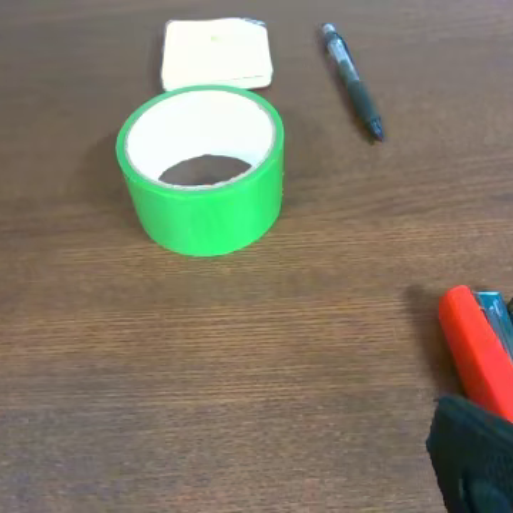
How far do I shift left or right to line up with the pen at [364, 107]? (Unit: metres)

right: 0.102 m

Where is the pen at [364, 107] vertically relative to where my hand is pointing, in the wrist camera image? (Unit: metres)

up: 0.026 m

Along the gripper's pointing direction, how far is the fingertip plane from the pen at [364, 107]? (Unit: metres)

~0.253 m

